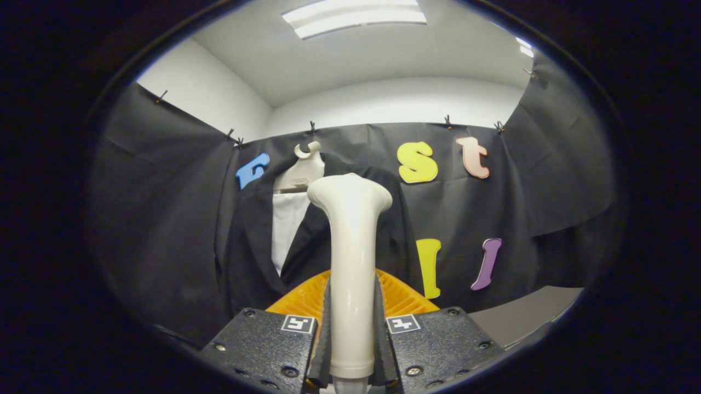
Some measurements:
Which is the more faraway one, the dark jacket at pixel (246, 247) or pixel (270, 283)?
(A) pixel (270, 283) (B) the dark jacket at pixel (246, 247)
(B)
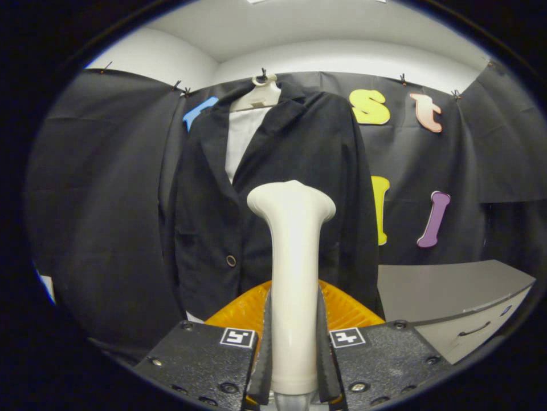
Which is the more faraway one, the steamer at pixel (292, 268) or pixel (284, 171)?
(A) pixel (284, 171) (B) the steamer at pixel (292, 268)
(A)
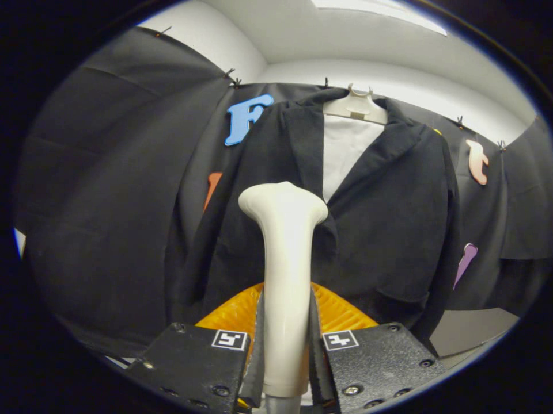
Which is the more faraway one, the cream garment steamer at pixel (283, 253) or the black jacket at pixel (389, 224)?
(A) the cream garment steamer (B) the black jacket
(B)
